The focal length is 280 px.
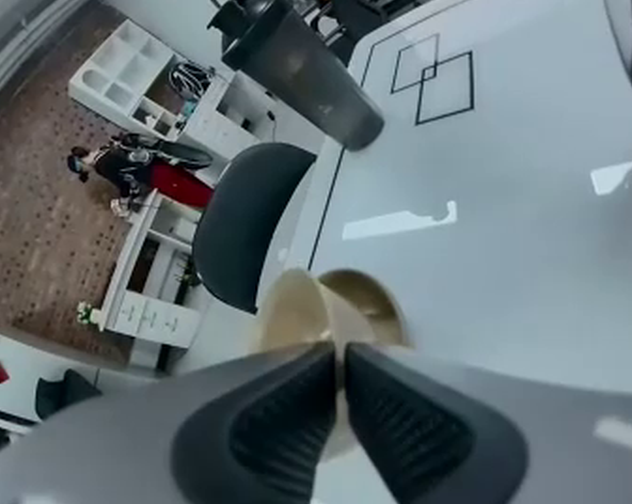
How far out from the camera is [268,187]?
0.694m

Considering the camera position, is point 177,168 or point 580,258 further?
point 177,168

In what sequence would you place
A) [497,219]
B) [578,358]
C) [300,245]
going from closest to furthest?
[578,358] → [497,219] → [300,245]

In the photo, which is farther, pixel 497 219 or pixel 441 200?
pixel 441 200

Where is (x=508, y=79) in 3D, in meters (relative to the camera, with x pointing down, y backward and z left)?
(-0.159, -0.205, -0.185)

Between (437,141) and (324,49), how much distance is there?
0.489ft

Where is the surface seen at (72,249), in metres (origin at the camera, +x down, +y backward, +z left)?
(0.057, -2.128, 2.145)

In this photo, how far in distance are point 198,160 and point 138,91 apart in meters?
1.188

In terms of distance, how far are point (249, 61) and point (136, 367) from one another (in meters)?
2.810

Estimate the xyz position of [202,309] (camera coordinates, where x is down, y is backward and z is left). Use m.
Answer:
(0.515, -2.430, 0.984)

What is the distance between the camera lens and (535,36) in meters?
0.188

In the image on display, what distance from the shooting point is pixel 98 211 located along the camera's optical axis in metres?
2.291

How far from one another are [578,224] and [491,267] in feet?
0.220

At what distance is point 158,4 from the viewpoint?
6.949 feet

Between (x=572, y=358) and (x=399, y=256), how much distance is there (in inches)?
5.98

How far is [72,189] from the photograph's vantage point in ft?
6.949

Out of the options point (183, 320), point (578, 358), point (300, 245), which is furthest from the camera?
point (183, 320)

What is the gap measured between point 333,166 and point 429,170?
0.143 m

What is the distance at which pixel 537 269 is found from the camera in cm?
16.1

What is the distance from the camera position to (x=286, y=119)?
2622 mm

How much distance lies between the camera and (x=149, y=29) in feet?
7.858

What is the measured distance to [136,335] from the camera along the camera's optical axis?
204.5cm

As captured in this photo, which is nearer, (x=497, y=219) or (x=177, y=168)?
(x=497, y=219)
